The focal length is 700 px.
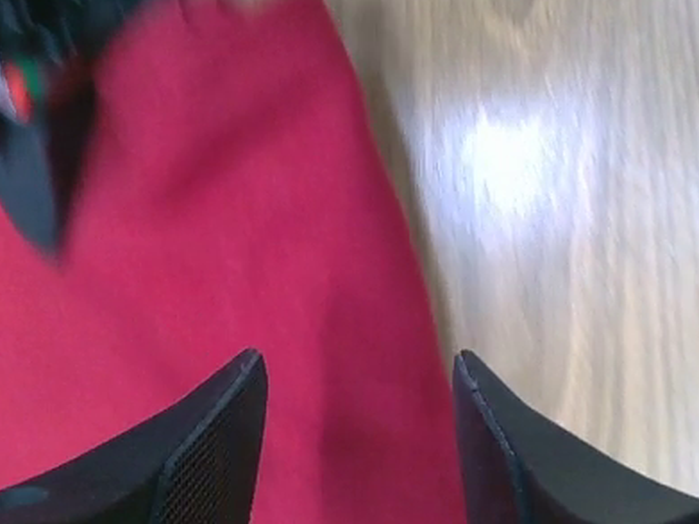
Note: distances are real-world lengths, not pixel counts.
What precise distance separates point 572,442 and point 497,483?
0.48 inches

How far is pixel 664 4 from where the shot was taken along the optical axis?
20.0 centimetres

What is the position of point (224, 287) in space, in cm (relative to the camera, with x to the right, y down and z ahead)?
(-4.0, 0.8, 22.6)

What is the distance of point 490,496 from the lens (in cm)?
9.8

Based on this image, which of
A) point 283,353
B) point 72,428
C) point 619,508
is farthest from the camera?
point 72,428

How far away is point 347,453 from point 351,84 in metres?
0.113

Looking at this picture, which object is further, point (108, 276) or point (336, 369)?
point (108, 276)

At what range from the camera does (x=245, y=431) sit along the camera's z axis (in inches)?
5.03

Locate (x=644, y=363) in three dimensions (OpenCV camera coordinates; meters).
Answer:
(0.085, 0.029, 0.197)

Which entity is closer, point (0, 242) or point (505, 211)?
point (505, 211)

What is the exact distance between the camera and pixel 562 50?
0.207 meters

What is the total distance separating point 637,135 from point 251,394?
13.7 centimetres

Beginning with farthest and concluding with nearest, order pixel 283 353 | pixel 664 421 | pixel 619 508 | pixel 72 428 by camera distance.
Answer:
pixel 72 428 → pixel 283 353 → pixel 664 421 → pixel 619 508

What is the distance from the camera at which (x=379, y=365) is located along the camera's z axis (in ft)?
0.682

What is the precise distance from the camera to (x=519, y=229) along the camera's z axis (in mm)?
209

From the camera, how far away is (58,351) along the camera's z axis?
24.7 cm

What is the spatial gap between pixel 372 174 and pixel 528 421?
12.3cm

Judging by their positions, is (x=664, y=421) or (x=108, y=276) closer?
(x=664, y=421)

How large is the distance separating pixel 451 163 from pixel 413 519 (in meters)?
0.108

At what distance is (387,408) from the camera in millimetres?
208

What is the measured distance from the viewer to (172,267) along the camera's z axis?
0.232 metres

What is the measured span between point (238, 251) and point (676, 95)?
139mm

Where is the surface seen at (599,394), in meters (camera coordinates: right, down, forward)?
(0.073, 0.039, 0.200)
